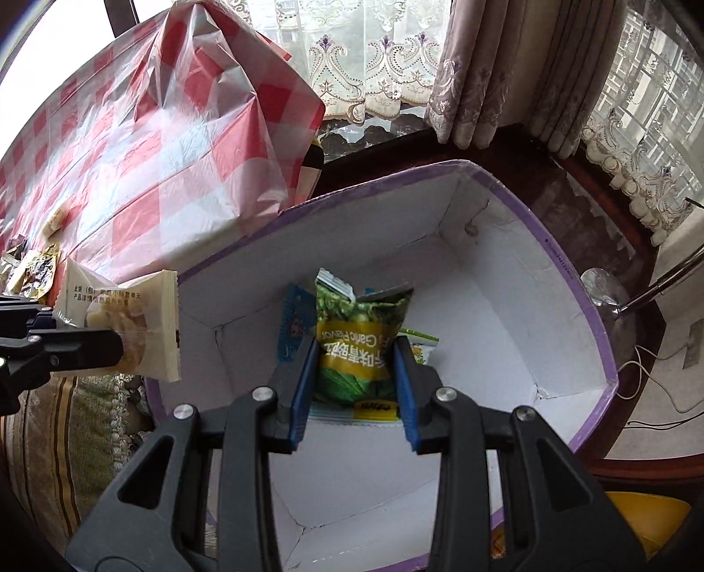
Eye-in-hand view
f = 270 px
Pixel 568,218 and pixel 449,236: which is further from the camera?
Pixel 568,218 is the farther one.
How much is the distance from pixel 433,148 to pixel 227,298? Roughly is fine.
I'd say 1097mm.
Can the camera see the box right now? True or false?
True.
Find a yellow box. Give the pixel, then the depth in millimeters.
I don't see any yellow box in this image.
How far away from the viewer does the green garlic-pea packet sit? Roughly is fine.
Roughly 105mm from the viewpoint.
